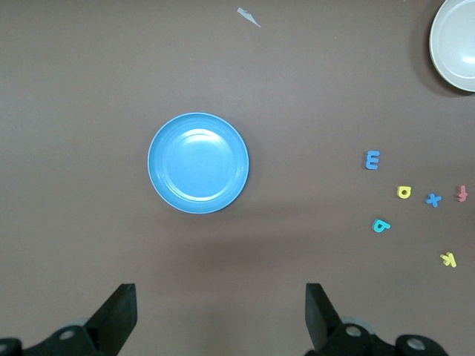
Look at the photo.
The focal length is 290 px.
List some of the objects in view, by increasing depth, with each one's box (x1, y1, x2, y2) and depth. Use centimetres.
- white plate: [430, 0, 475, 92]; 53.7 cm
- blue plate: [148, 113, 249, 214]; 57.7 cm
- blue letter X: [425, 193, 442, 208]; 58.1 cm

